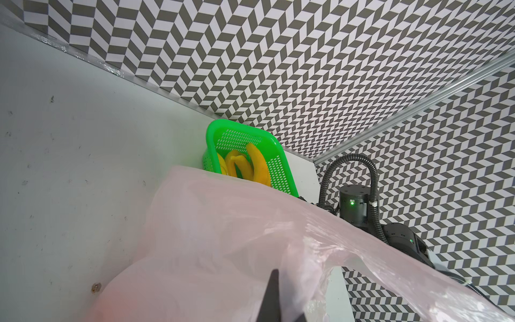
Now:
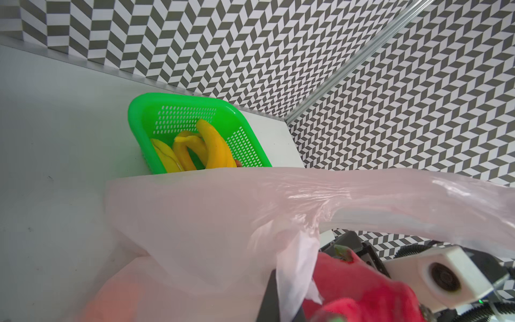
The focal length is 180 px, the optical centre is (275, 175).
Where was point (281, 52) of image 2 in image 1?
[322, 109]
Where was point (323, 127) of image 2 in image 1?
[349, 175]
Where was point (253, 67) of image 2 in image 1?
[297, 116]
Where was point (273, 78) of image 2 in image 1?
[312, 127]
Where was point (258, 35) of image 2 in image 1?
[307, 96]
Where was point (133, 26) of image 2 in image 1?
[218, 81]
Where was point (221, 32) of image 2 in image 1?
[279, 90]
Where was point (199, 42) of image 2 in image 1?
[260, 95]
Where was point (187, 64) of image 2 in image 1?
[246, 108]
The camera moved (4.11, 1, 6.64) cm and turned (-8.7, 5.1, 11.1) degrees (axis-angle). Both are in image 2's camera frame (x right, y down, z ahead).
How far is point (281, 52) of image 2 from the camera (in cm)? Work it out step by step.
In image 1: (322, 109)
Lens distortion: small, but non-square pixels can throw off triangulation
Estimated depth ≈ 54.9 cm
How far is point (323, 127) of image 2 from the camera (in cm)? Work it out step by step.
In image 1: (349, 175)
Lens distortion: small
Corrected for the turn = (349, 175) rotated by (8.7, -5.1, -11.1) degrees = (328, 135)
Shift in y = 135 - 127 = 8 px, too small to triangulate
Estimated depth ≈ 82.5 cm
